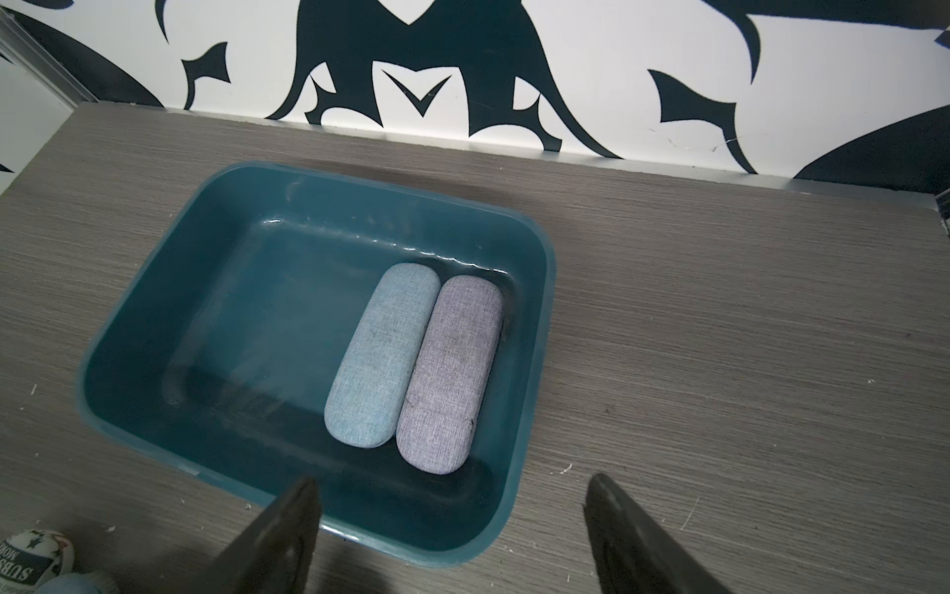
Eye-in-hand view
Was the camera aimed too far left to have the teal storage box at x=246, y=318 centred?
Options: yes | no
no

If the camera swivels sideways, in which direction, right or left, does the teal storage box at x=246, y=318 get centred before it is lost?
Options: right | left
left

